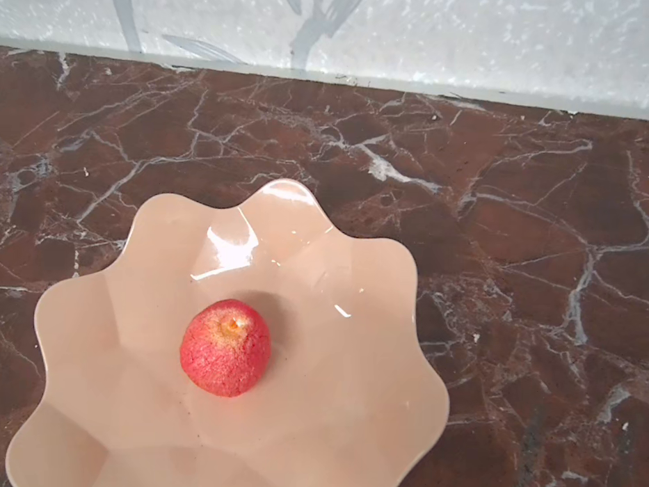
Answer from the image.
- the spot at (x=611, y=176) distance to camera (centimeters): 42.4
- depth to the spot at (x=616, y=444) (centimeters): 30.2
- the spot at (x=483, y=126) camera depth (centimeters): 46.2
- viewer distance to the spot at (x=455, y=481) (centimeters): 28.9
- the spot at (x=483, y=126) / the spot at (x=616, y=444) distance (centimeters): 27.6
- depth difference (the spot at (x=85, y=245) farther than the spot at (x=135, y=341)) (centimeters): 7.9
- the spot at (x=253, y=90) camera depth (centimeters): 50.1
